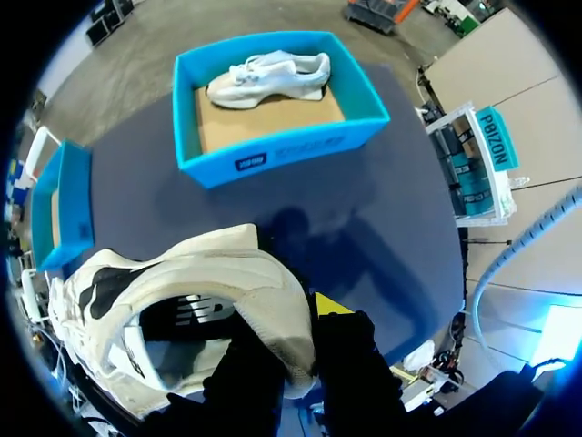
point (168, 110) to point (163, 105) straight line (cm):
4
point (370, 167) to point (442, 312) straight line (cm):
54
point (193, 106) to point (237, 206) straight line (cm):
27
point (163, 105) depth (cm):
34
